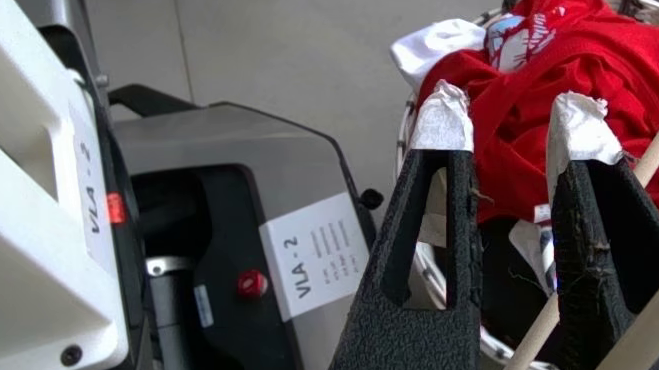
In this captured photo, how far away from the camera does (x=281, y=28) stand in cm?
106.2

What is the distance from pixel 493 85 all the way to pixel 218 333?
0.358 metres

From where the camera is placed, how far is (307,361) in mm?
619

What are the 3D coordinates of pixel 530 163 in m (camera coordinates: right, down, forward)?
(0.150, -0.016, 0.473)

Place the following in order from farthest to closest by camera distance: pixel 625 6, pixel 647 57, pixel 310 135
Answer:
pixel 310 135 > pixel 625 6 > pixel 647 57

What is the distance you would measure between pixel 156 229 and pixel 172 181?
0.056 metres

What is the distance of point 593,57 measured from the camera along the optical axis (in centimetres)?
46.0

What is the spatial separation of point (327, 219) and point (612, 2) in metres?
0.349

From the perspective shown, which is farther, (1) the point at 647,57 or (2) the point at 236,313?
(2) the point at 236,313

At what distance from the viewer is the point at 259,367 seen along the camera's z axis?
63.5 centimetres

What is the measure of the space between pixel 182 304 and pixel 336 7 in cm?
54.7

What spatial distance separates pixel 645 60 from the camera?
47.1 cm

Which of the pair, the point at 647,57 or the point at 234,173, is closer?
the point at 647,57

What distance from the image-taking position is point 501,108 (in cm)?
48.5

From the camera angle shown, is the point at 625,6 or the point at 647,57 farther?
the point at 625,6

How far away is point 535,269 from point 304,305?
8.94 inches

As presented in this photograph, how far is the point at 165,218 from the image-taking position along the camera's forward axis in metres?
0.757

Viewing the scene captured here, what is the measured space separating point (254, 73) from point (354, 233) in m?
0.476

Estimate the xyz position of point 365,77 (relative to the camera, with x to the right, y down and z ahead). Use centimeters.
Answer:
(5.7, -16.3, 99.2)

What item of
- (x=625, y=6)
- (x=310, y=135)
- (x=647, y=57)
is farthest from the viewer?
(x=310, y=135)

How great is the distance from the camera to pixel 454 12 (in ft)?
3.234

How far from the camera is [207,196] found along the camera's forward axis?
28.19 inches

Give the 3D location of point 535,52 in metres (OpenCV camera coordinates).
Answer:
(0.159, -0.102, 0.482)
